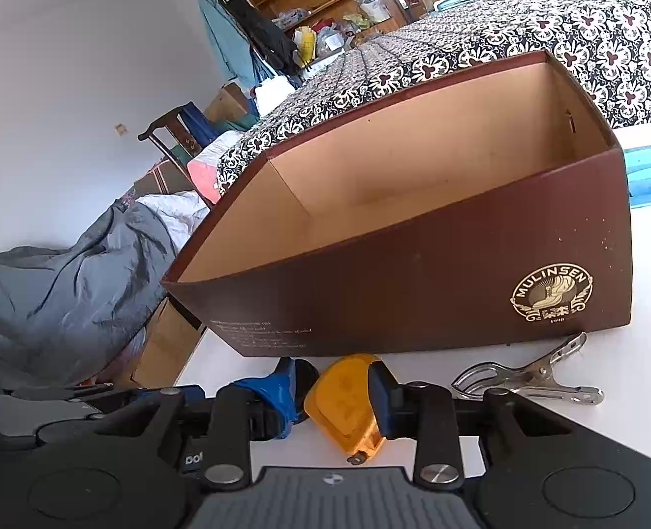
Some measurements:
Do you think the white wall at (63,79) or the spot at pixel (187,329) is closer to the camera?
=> the spot at pixel (187,329)
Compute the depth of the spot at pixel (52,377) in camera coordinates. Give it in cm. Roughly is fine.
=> about 100 cm
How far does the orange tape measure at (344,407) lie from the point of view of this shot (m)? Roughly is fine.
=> about 0.20 m
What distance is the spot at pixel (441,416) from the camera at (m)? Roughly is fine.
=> about 0.07 m
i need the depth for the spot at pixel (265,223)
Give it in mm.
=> about 390 mm
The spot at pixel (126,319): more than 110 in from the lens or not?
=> nope
